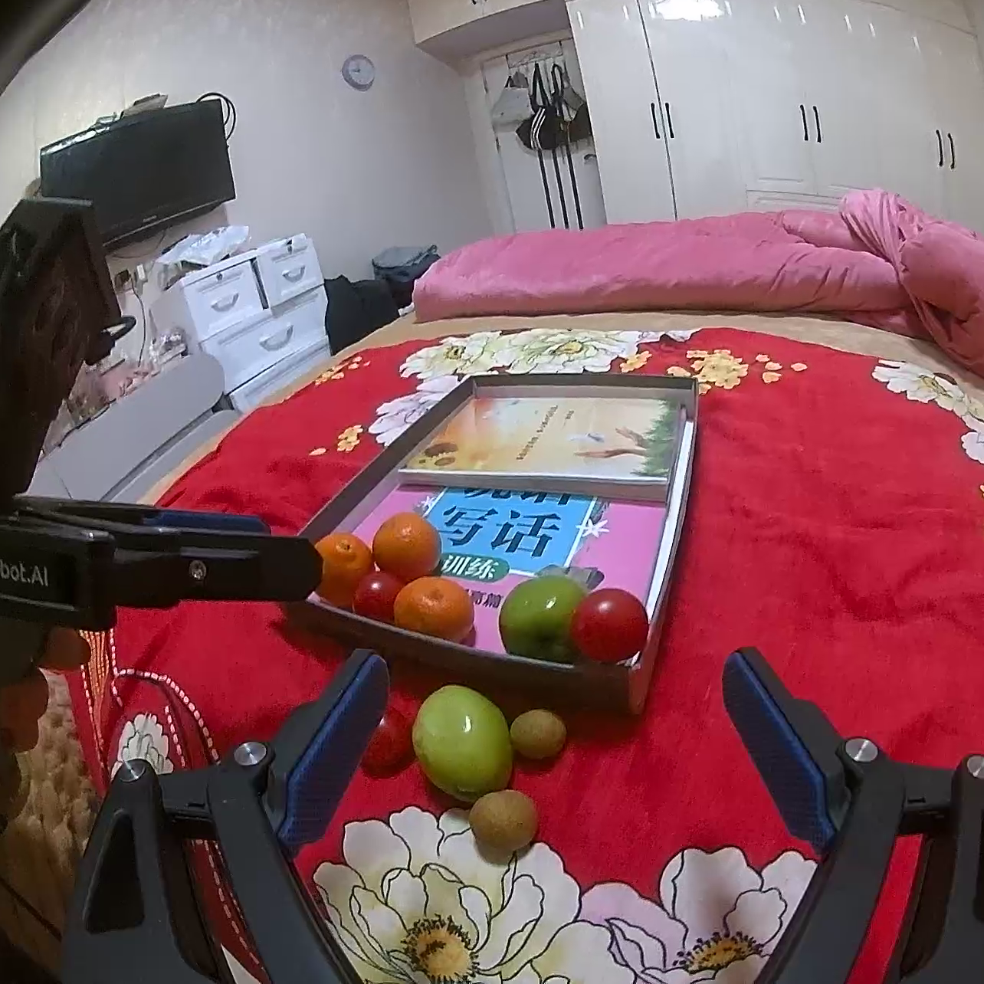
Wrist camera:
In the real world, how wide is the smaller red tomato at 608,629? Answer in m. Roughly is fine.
0.03 m
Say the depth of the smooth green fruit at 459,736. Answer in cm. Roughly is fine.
17 cm
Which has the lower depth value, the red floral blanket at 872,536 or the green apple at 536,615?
the green apple
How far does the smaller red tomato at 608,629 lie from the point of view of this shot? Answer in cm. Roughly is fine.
17 cm
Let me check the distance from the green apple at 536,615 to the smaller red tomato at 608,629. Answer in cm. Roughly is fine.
3 cm
